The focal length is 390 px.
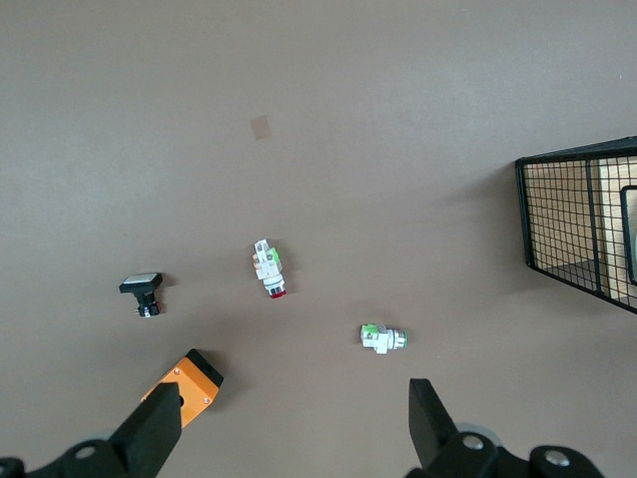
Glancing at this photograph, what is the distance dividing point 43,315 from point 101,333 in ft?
0.300

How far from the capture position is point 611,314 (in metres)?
0.568

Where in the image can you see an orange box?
(183, 383)

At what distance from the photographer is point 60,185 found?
0.556m

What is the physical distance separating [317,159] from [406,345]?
301 mm

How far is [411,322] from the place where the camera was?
1.895ft

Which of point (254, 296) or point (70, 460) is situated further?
point (254, 296)

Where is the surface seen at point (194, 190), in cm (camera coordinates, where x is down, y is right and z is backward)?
(-6.8, -17.6, -55.3)

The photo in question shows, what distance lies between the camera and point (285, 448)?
61.7 cm

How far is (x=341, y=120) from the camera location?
533mm

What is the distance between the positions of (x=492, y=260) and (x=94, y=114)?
599 millimetres

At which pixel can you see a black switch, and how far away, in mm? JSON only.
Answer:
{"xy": [143, 291], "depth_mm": 549}

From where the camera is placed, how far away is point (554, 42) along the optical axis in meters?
0.511

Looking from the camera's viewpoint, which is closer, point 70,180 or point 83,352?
point 70,180

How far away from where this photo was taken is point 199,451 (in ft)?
2.038

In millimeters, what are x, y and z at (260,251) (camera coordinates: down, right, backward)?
(17, -79, -538)

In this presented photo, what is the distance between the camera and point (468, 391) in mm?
594

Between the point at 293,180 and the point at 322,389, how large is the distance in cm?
32.1

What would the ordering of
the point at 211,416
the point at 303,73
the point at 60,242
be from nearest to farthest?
the point at 303,73 < the point at 60,242 < the point at 211,416

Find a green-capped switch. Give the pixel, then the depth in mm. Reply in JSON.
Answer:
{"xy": [384, 340], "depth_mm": 546}
